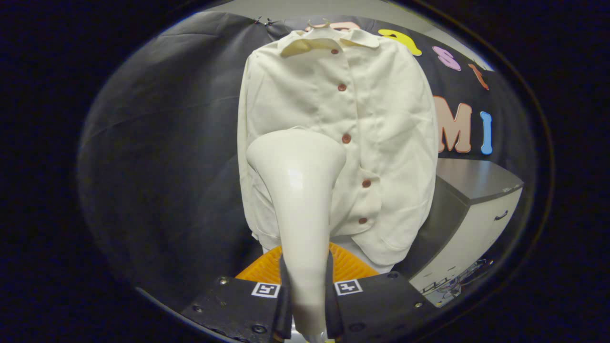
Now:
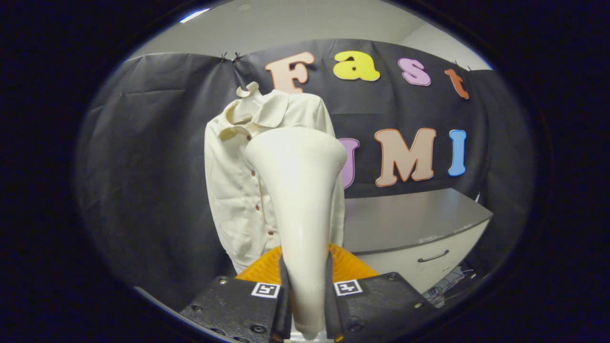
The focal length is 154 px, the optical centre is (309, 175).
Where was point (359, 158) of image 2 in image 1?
hidden
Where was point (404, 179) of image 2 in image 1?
[449, 148]
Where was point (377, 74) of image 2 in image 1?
[419, 52]
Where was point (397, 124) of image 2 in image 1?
[442, 94]
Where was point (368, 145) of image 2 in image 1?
hidden
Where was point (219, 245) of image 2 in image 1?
[244, 223]
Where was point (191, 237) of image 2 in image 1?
[196, 215]
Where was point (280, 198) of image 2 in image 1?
moved
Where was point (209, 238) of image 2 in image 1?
[225, 216]
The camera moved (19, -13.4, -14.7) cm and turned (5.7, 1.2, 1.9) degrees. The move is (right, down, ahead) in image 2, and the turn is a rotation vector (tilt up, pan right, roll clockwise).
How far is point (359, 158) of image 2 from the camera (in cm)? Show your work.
In image 1: hidden, so can't triangulate
Depth ≈ 66.9 cm
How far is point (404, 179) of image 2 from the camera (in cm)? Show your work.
In image 1: (449, 148)
Lens distortion: too large to triangulate
Depth ≈ 65.0 cm
